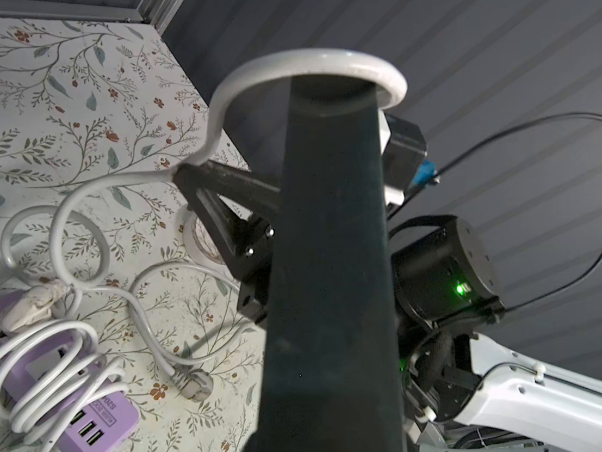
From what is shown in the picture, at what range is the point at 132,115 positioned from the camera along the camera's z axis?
567 mm

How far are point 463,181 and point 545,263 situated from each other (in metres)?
0.185

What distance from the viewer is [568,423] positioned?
11.41 inches

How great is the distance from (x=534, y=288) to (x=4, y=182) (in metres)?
0.743

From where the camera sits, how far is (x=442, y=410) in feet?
0.987

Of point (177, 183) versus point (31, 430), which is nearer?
point (177, 183)

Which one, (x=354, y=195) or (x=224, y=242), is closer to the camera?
(x=354, y=195)

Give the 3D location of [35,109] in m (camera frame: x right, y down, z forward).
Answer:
(-0.314, -0.128, 0.465)

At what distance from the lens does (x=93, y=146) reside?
0.498 m

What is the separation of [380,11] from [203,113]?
338 millimetres

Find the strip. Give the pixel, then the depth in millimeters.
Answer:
(103, 433), 307 millimeters

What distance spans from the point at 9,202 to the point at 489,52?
0.611 m

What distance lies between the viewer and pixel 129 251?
18.47 inches

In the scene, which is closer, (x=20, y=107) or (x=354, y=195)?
(x=354, y=195)

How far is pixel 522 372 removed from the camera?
30.6 cm

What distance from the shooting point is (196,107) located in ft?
2.206

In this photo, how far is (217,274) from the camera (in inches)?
21.23

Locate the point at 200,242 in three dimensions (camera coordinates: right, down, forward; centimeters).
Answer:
(-14.5, 2.4, 54.8)
